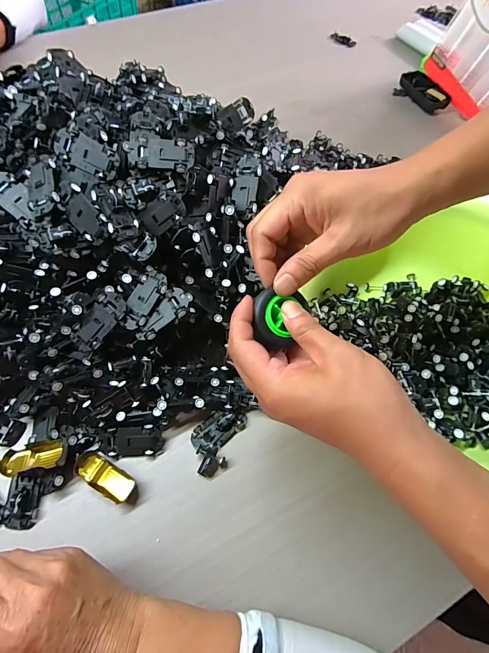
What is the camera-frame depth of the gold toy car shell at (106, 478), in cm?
35.6
